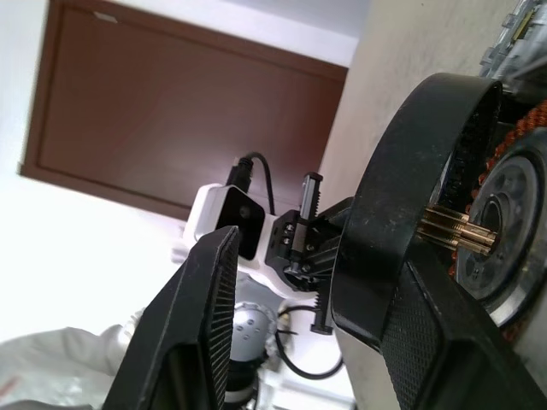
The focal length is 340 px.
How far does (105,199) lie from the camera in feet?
4.051

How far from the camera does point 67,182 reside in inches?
47.75

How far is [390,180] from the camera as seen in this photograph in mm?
81

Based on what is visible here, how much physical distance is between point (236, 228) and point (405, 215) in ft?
0.143

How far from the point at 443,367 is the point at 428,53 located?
0.337 m

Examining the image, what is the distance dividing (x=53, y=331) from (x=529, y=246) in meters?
0.978

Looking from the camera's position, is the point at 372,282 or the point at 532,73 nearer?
the point at 372,282

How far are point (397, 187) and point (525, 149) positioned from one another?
2.58 inches

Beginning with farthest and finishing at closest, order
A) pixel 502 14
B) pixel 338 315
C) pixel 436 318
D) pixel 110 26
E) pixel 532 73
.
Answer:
pixel 110 26 > pixel 502 14 > pixel 532 73 > pixel 338 315 > pixel 436 318

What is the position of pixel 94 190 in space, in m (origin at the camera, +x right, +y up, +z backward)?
(-0.644, 0.054, -1.221)

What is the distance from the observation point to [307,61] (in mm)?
1149

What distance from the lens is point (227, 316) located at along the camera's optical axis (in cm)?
7.9

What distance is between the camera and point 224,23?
1128 mm

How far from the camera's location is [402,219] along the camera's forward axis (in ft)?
0.252

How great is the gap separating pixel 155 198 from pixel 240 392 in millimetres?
996

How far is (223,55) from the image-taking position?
3.737 feet

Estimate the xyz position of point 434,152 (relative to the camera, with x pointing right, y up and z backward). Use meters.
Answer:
(0.038, 0.012, -0.078)

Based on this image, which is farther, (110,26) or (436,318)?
(110,26)

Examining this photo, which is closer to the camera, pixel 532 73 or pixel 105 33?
pixel 532 73

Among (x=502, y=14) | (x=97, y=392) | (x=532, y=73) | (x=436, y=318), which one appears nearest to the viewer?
(x=436, y=318)

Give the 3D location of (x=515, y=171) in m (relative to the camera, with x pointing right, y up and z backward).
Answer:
(0.082, 0.011, -0.112)

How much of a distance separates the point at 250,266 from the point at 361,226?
0.525 feet

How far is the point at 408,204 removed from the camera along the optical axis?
7.7cm
